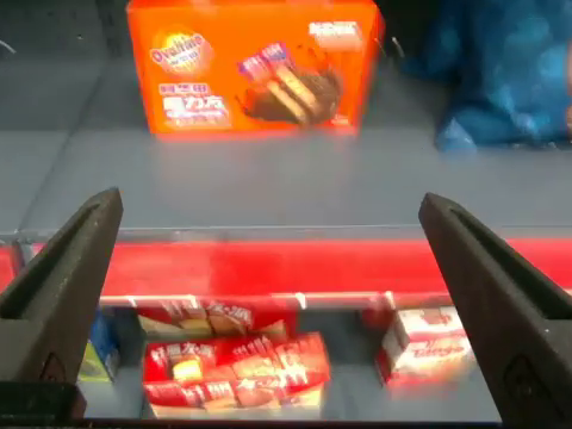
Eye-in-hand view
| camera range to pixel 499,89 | 31.1 centimetres |
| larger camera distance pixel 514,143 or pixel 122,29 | pixel 122,29 |
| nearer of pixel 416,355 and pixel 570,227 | pixel 570,227 |
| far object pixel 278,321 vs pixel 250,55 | pixel 278,321 |
